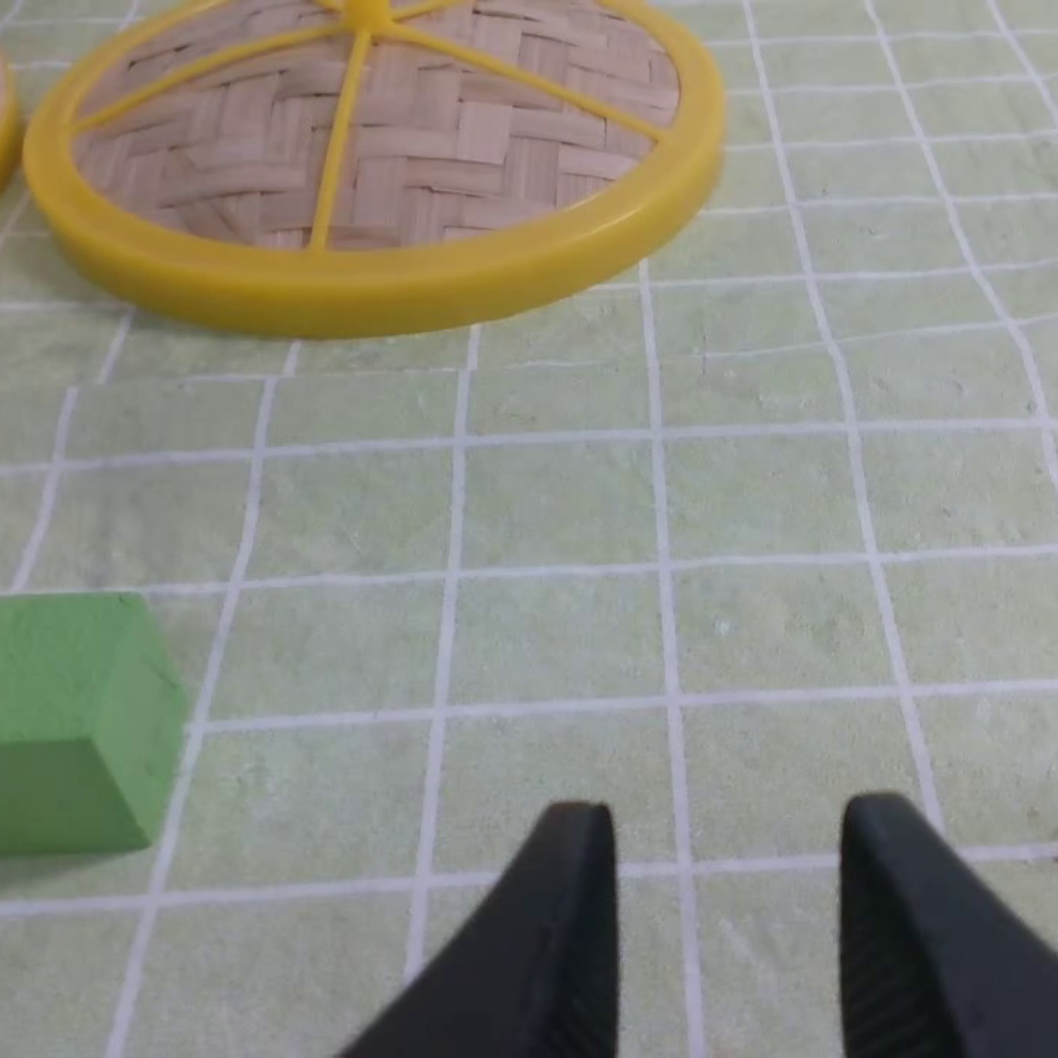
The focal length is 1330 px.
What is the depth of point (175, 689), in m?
0.255
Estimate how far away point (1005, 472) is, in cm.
30.6
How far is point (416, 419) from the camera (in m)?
0.326
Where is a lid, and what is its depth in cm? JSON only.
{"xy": [376, 160], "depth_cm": 36.0}
